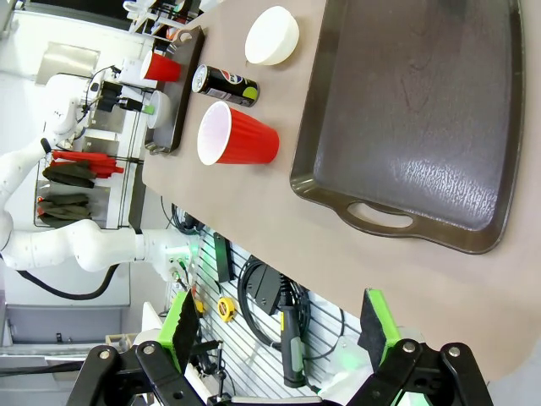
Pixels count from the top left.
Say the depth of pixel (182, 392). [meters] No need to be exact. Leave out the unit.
0.08

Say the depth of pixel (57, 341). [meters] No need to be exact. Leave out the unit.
3.71

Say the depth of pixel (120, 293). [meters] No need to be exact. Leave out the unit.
4.33

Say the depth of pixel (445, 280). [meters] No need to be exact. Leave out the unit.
0.28

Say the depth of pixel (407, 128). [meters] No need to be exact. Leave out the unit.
0.32

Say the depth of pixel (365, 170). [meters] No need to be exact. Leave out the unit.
0.36

